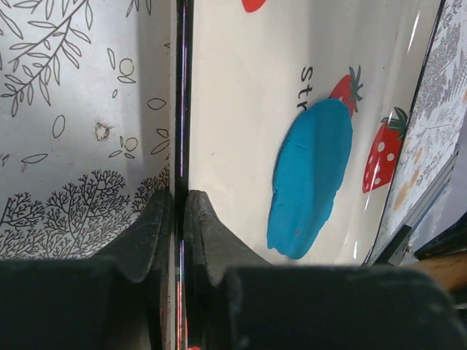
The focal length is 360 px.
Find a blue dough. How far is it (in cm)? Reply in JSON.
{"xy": [313, 154], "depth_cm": 22.9}
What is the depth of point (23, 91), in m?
0.102
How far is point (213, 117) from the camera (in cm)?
15.6
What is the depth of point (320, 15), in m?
0.185
